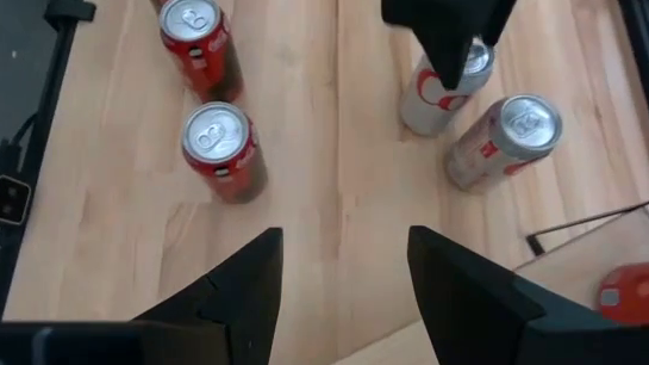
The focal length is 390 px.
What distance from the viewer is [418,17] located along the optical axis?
23.3 centimetres

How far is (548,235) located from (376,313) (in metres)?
0.210

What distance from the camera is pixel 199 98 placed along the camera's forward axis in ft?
1.424

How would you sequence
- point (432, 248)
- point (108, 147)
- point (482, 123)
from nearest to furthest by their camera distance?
point (432, 248) < point (482, 123) < point (108, 147)

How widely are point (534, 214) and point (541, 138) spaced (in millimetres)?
141

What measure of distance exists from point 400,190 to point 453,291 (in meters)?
0.361

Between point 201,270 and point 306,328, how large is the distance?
123mm

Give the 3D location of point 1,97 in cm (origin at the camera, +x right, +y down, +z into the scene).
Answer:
(-116.0, -30.6, 133.4)

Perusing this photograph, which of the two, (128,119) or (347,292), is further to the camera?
(128,119)

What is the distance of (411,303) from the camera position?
0.401 meters

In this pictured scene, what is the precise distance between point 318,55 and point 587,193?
1.167 feet

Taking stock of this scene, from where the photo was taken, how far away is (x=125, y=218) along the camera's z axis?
408 mm

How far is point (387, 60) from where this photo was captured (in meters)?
0.486

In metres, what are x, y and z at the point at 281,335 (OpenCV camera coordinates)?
(-0.043, 0.151, 0.385)

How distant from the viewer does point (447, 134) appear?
46.1 cm

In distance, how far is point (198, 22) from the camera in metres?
0.344

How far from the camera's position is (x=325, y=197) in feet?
1.406

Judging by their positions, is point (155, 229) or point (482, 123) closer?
point (482, 123)

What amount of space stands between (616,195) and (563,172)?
63 millimetres

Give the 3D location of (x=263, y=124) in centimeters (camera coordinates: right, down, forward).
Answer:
(-7.1, -6.8, 45.0)

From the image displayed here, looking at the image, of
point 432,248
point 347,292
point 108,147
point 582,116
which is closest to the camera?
point 432,248

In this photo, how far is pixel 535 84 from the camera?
48.9cm

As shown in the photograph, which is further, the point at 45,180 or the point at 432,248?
the point at 45,180
